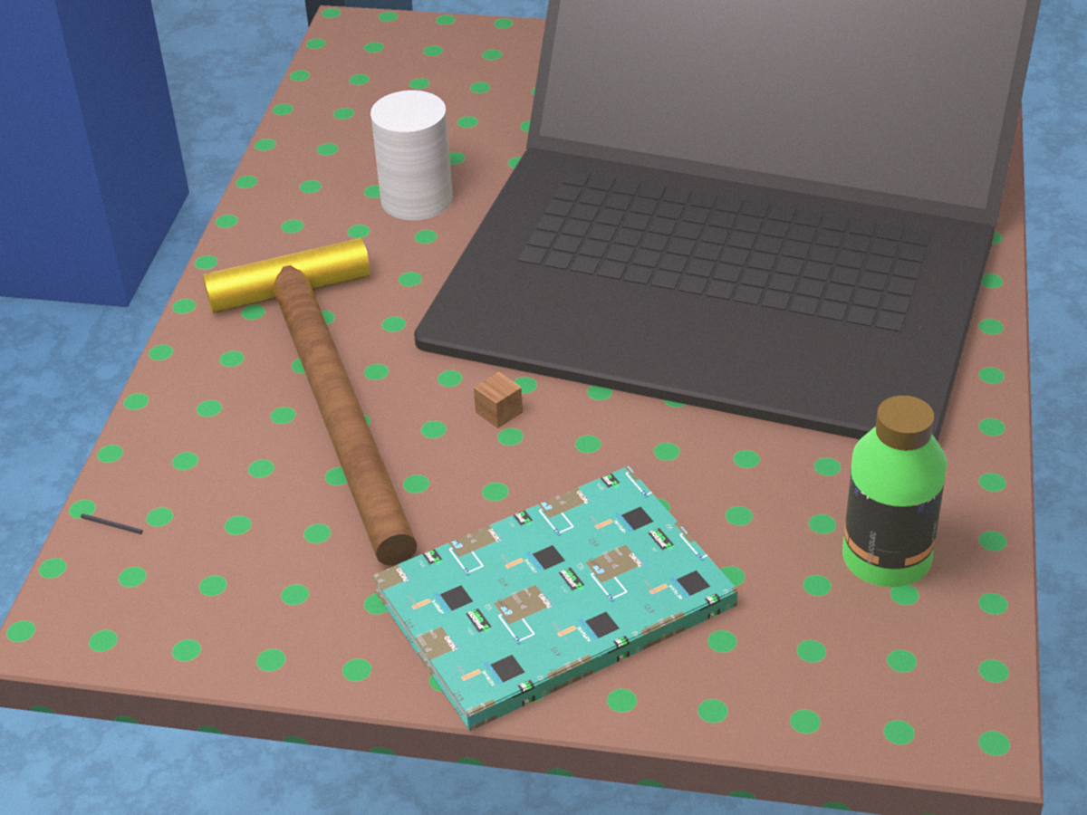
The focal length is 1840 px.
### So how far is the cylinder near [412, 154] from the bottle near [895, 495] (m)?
0.46

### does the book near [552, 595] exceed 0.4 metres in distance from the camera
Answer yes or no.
yes

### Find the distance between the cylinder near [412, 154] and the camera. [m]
1.28

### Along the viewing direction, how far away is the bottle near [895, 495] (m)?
1.00

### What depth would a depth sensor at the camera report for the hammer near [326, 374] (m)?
1.16

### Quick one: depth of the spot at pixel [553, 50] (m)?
1.35

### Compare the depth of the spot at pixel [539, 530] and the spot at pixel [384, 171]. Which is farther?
spot at pixel [384, 171]

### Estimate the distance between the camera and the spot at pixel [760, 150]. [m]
1.31

